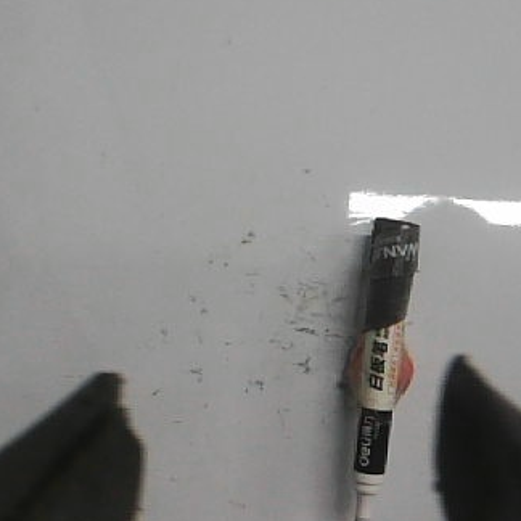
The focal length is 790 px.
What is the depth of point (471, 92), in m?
0.366
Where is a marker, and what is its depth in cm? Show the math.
Position in the image: (383, 373)
Opposite edges: (375, 495), (389, 218)
Apparent size = sqrt((389 - 375)^2 + (495 - 218)^2) = 277 px
Real size ≈ 12.0 cm
Distance = focal length * real size / apparent size = 790 * 12.0 / 277 = 34.2 cm
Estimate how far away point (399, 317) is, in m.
0.342
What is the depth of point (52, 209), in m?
0.365
